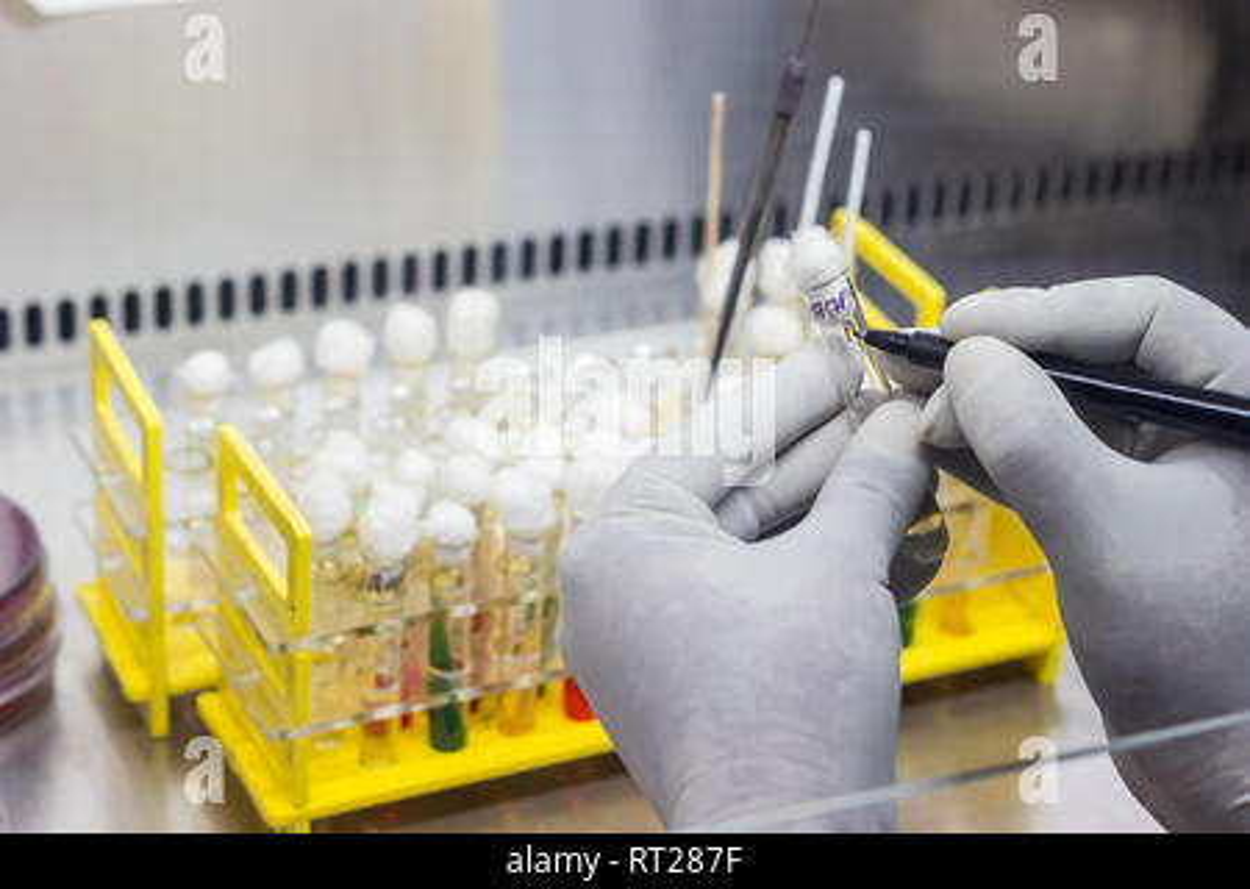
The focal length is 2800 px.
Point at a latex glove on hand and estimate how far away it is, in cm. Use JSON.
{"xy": [751, 612], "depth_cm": 79.4}
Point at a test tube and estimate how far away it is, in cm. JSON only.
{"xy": [329, 593], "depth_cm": 110.5}
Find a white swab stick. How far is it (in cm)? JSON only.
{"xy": [715, 173], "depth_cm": 120.1}
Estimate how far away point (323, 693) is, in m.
1.10
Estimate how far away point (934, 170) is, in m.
1.42
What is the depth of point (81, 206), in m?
1.25
